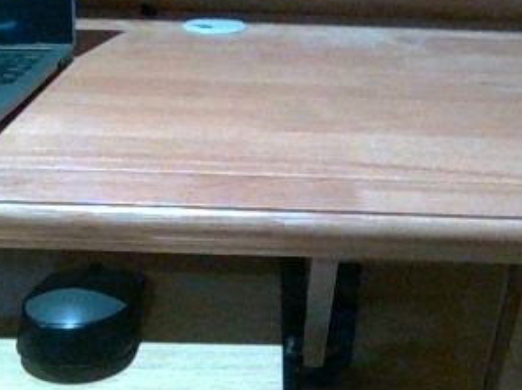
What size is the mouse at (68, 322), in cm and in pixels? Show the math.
Real size ~ 5.9 cm
Endpoints: (21, 317), (141, 330)
Size in the image = sqrt((141 - 21)**2 + (330 - 317)**2) = 121 px
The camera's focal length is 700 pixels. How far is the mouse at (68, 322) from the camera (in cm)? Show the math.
Distance from the camera = focal length * real size / size in the image = 700 * 5.9 / 121 = 34.1 cm
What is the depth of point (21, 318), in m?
0.347
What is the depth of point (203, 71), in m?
0.548
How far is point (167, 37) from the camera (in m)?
0.653
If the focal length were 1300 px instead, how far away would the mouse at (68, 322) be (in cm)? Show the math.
Distance from the camera = focal length * real size / size in the image = 1300 * 5.9 / 121 = 63.4 cm
